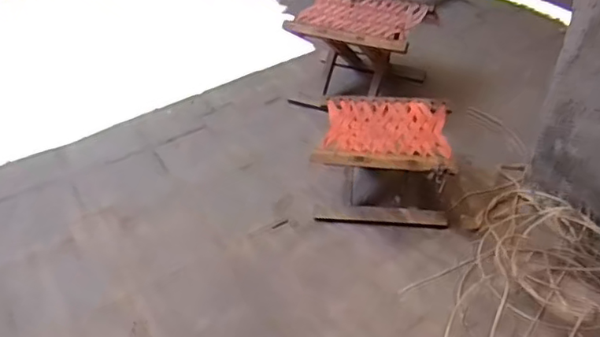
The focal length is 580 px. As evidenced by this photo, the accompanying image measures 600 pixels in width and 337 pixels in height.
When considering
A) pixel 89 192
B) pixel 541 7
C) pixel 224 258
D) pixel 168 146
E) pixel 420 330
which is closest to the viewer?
pixel 420 330

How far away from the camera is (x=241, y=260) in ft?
3.86

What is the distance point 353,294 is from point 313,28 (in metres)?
0.68

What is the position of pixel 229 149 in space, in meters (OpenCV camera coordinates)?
(-0.186, -0.051, 1.542)

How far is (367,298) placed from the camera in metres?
1.12

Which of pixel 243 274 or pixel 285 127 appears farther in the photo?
pixel 285 127

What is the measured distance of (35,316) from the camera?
1.08 meters

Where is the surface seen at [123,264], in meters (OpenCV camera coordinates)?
(-0.355, 0.192, 1.168)

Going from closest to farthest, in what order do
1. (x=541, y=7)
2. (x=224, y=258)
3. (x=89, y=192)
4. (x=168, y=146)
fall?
1. (x=224, y=258)
2. (x=89, y=192)
3. (x=168, y=146)
4. (x=541, y=7)

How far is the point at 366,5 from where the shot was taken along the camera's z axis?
157.9cm

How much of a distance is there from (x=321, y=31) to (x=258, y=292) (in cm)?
69.0

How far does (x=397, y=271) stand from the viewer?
3.827 feet

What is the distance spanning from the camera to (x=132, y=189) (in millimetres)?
1376

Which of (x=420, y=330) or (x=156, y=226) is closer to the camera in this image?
(x=420, y=330)

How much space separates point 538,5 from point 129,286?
1.74 meters

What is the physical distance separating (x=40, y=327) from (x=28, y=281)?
126mm

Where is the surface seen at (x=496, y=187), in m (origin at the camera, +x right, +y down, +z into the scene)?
(0.464, 0.044, 1.368)

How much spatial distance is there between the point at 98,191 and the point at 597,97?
107.0 centimetres

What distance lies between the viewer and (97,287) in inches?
43.90

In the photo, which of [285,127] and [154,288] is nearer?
[154,288]

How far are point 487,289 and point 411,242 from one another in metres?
0.19

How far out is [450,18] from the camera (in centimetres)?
211.1

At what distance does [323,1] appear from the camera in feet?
5.23
